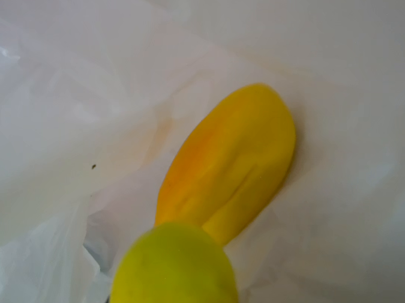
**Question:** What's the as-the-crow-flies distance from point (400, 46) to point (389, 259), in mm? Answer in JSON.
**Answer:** {"result_mm": 75}

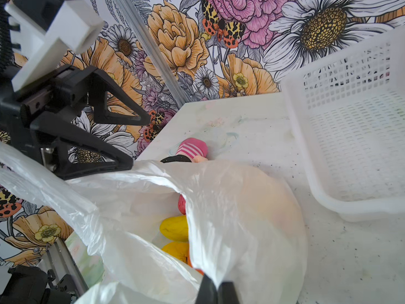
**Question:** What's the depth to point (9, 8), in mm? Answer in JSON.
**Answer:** {"result_mm": 154}

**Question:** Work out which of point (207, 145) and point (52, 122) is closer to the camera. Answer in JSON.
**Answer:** {"result": "point (52, 122)"}

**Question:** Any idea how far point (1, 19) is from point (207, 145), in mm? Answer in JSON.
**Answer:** {"result_mm": 476}

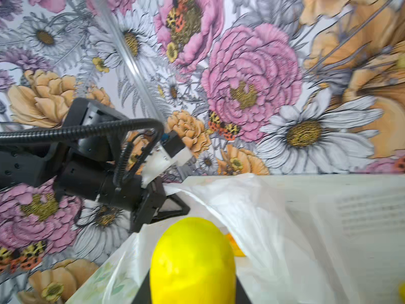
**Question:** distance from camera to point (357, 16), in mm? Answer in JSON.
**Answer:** {"result_mm": 398}

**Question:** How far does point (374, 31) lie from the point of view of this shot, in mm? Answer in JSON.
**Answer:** {"result_mm": 395}

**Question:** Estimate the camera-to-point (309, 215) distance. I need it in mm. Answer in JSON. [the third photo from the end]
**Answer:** {"result_mm": 116}

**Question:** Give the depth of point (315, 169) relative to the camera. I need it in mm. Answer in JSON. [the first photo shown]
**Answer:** {"result_mm": 121}

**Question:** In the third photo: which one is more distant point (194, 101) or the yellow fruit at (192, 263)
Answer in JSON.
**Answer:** {"result": "point (194, 101)"}

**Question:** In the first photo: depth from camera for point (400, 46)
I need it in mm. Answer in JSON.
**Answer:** {"result_mm": 107}

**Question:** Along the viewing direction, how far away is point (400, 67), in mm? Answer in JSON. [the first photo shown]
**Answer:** {"result_mm": 104}

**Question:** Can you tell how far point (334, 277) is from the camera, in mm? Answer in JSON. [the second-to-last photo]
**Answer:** {"result_mm": 229}

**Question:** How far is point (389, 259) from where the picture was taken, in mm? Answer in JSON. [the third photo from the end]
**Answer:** {"result_mm": 87}

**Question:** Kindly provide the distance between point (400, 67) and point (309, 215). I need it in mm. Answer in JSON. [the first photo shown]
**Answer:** {"result_mm": 64}

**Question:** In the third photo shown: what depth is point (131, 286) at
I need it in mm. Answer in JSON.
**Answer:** {"result_mm": 478}

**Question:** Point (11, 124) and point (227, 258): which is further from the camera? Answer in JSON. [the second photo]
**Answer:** {"result": "point (11, 124)"}

